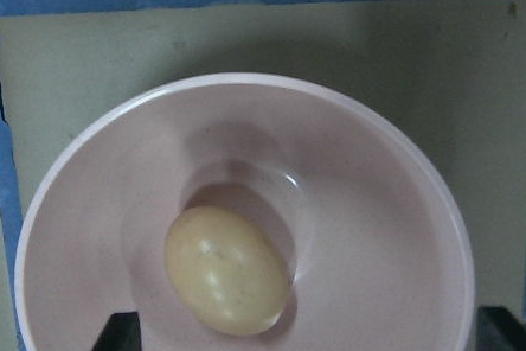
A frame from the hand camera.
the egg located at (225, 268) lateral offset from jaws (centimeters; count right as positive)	-2.7
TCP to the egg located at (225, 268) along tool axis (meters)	0.053
